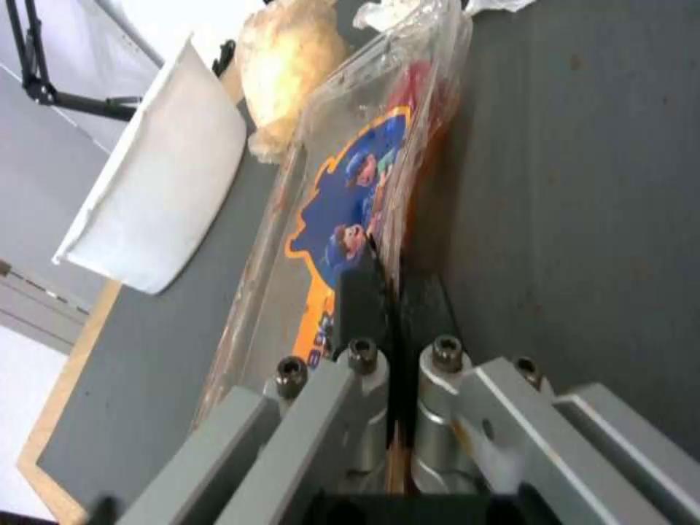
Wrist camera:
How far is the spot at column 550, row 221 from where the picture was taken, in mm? 123
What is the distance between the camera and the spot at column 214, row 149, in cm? 35.8
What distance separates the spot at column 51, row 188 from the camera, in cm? 96.8
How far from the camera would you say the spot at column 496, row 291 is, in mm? 126
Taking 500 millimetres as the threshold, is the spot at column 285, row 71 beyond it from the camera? No
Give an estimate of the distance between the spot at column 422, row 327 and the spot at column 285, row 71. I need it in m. 0.195
